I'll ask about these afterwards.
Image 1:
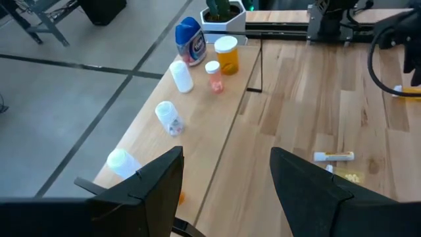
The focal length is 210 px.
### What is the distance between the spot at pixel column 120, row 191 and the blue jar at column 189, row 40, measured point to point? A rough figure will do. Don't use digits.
Forty-two centimetres.

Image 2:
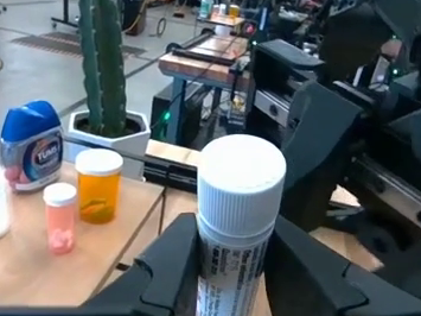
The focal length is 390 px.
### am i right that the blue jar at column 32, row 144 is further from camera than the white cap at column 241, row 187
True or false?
True.

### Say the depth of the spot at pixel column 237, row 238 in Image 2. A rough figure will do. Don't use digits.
Nine centimetres.

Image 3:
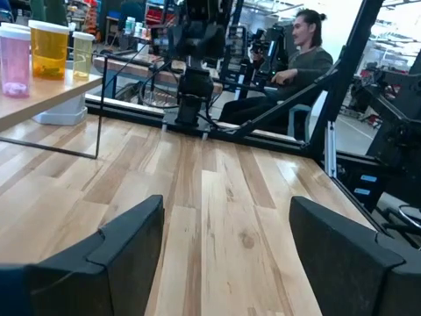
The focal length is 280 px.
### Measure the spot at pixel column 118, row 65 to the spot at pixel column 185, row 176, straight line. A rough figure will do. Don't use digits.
One hundred thirty-six centimetres.

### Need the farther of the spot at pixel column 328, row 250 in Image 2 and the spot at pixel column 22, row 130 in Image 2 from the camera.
The spot at pixel column 22, row 130 in Image 2.

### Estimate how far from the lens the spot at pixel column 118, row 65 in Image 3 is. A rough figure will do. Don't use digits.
One hundred sixty-five centimetres.

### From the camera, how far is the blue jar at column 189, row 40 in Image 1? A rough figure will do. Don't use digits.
Forty-four centimetres.

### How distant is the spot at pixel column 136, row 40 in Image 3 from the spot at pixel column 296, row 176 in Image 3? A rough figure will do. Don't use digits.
One hundred ninety centimetres.

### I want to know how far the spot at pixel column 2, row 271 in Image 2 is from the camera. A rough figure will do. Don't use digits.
Thirty-two centimetres.

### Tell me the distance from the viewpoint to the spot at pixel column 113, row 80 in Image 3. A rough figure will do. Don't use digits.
One hundred seventy-six centimetres.

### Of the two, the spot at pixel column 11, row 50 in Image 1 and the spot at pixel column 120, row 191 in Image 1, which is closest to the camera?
The spot at pixel column 120, row 191 in Image 1.

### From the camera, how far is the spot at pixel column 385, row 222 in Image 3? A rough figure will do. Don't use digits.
Two hundred thirty-eight centimetres.

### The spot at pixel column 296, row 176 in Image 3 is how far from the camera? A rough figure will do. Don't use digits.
Sixty-five centimetres.

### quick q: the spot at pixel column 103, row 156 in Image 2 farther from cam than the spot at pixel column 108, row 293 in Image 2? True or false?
True.

